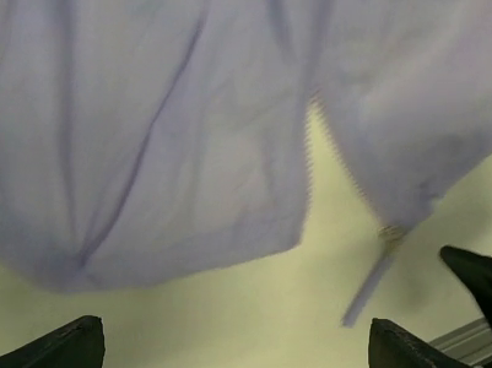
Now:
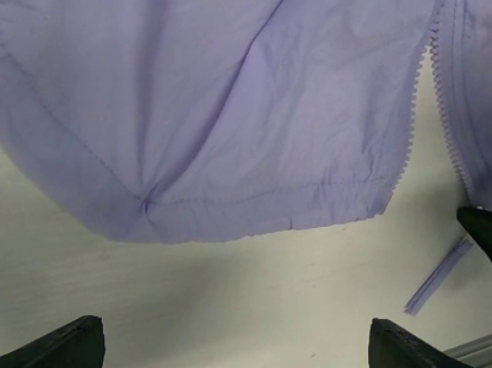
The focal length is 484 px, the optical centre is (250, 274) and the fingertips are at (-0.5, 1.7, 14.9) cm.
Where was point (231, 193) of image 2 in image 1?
[156, 243]
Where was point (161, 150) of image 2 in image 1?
[89, 217]
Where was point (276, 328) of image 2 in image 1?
[219, 354]
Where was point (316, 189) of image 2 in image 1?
[233, 231]
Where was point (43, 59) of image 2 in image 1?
out of view
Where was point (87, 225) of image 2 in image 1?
[31, 282]
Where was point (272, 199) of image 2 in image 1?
[194, 244]
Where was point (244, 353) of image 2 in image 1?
out of view
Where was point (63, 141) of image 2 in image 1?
[5, 221]
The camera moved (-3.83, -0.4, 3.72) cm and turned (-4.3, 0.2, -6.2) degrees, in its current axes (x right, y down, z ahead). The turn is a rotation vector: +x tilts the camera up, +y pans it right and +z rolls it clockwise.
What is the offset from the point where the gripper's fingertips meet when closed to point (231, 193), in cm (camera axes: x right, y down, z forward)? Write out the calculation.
Match in image 1: (156, 243)
Lens distortion: small
Without the rotation = (156, 243) rotated by (4.3, -0.2, 6.2) degrees = (159, 196)
Parallax in x = 159 - 231 = -72 px
Pixels from centre = 159 - 250 = -91 px
Depth = (focal length × move right - pixels from centre × move ahead) / parallax = (484 × (-3.83) - (-91) × 3.72) / (-72) = (-1853.72 - (-338.52)) / (-72) = -1515.2 / (-72) = 21.0 cm
Right of the camera = (x - centre x) × depth / focal length = (231 - 250) × 21.0 / 484 = -0.8 cm
Down from the camera = (y - centre y) × depth / focal length = (193 - 274) × 21.0 / 484 = -3.5 cm
From the fingertips = (right, down, depth) - fingertips = (-0.8, -3.5, 21.0) - (-0.5, 1.7, 14.9) = (-0.3, -5.2, 6.1) cm
Is that point where the fingertips would close? no
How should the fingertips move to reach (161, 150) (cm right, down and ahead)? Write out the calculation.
Match in image 1: (89, 217)
Lens distortion: small
Without the rotation = (89, 217) rotated by (4.3, -0.2, 6.2) degrees = (94, 162)
Parallax in x = 94 - 161 = -67 px
Pixels from centre = 94 - 250 = -156 px
Depth = (focal length × move right - pixels from centre × move ahead) / parallax = (484 × (-3.83) - (-156) × 3.72) / (-67) = (-1853.72 - (-580.32)) / (-67) = -1273.4 / (-67) = 19.0 cm
Right of the camera = (x - centre x) × depth / focal length = (161 - 250) × 19.0 / 484 = -3.5 cm
Down from the camera = (y - centre y) × depth / focal length = (150 - 274) × 19.0 / 484 = -4.9 cm
From the fingertips = (right, down, depth) - fingertips = (-3.5, -4.9, 19.0) - (-0.5, 1.7, 14.9) = (-3.0, -6.6, 4.1) cm
Is that point where the fingertips would close? no
